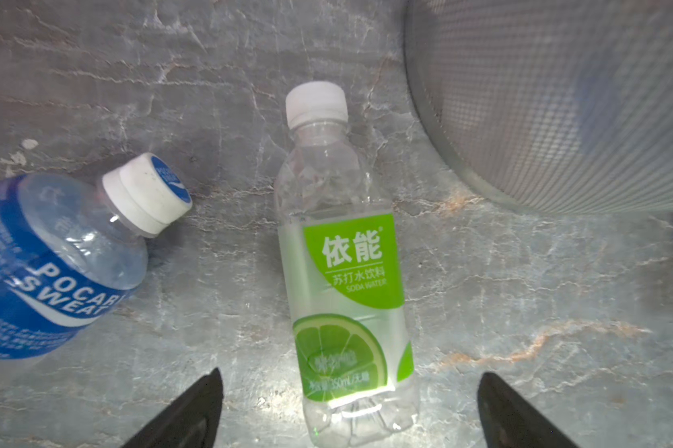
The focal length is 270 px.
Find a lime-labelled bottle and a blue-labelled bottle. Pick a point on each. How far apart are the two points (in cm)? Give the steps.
Lime-labelled bottle: at (334, 205), depth ≈ 12.1 cm
Blue-labelled bottle: at (49, 253), depth ≈ 10.1 cm
Offset across the image ≈ 10.7 cm
Depth offset = 12.1 − 10.1 = 2.0 cm
Straight-line distance = √(offset across the image² + depth offset²) = √(10.7² + 2.0²) = 10.9 cm
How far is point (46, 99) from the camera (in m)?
0.15
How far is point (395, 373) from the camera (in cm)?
12.2
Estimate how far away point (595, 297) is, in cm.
20.2
